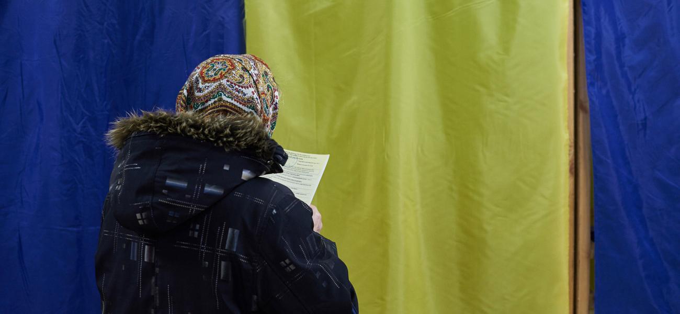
The ballot paper @ (302, 174) or the patterned headscarf, farther from camera? Answer in a sentence.
Of the ballot paper @ (302, 174) and the patterned headscarf, the one farther from the camera is the ballot paper.
longest dimension the fur-trimmed hood @ (183, 164)
Round it. Answer in a sentence.
From one end to the other, the fur-trimmed hood @ (183, 164) is roughly 0.3 m.
dist the fur-trimmed hood @ (183, 164) to the patterned headscarf @ (231, 88)? Round it. Answer in a sentence.
The distance from the fur-trimmed hood @ (183, 164) to the patterned headscarf @ (231, 88) is 0.2 m.
